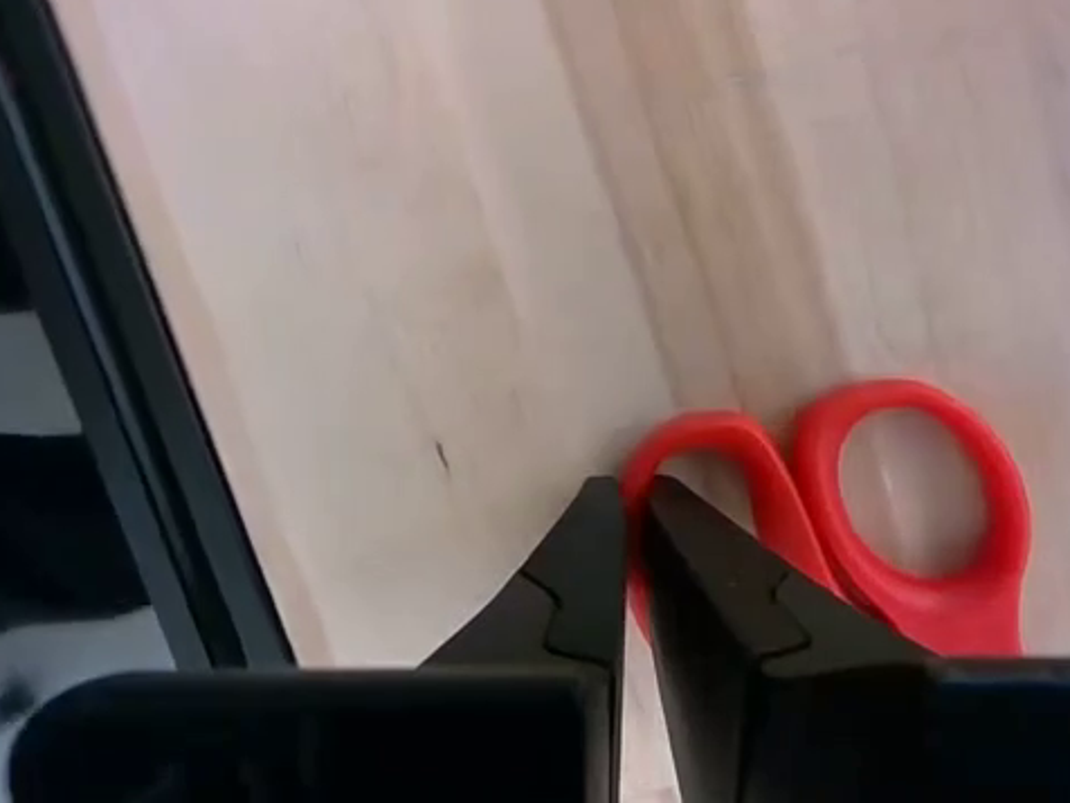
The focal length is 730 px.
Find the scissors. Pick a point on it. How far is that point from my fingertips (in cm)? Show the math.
Where the fingertips would meet: pixel (649, 516), depth ≈ 10.9 cm
Scissors: pixel (954, 610), depth ≈ 9.3 cm
Ahead = object depth − fingertip depth = 9.3 − 10.9 = -1.6 cm
Right of the fingertips ≈ 3.8 cm
Down from the fingertips ≈ 1.0 cm
Distance = √(ahead² + right² + down²) = √((-1.6)² + 3.8² + 1.0²) = 4.2 cm
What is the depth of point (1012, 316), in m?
0.09
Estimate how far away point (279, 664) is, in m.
0.10
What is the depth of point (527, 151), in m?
0.09
